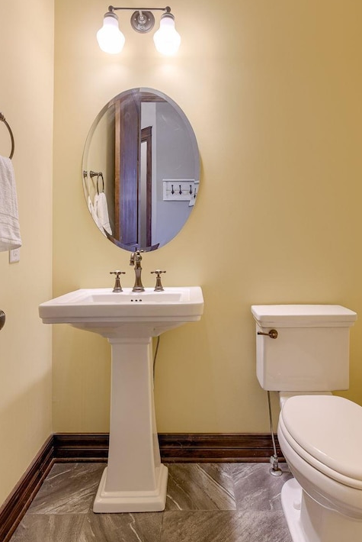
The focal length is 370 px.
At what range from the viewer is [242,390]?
191cm

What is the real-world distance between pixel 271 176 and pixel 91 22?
1184mm

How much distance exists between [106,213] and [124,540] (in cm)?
133

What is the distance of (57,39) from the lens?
70.5 inches

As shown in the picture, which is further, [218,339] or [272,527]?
[218,339]

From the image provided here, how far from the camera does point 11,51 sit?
1.39 m

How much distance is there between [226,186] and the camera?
1.82m

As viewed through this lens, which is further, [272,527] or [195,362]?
[195,362]

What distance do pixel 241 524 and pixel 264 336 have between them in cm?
70

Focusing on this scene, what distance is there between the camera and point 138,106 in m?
1.81

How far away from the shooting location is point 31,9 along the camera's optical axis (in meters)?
1.53

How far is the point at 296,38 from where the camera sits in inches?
67.7

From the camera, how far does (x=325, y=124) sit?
176cm

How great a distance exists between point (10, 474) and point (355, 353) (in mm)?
1594

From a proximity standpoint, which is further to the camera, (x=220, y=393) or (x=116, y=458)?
(x=220, y=393)

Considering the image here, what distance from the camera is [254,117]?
177cm

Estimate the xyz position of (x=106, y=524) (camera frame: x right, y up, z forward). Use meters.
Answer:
(-0.28, -0.96, 1.55)

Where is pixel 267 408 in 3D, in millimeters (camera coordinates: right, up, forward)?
(434, -675, 1915)

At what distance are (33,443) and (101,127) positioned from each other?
4.85 feet

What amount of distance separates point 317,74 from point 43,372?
77.0 inches

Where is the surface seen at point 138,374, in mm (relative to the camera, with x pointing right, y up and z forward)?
(-172, -417, 1595)
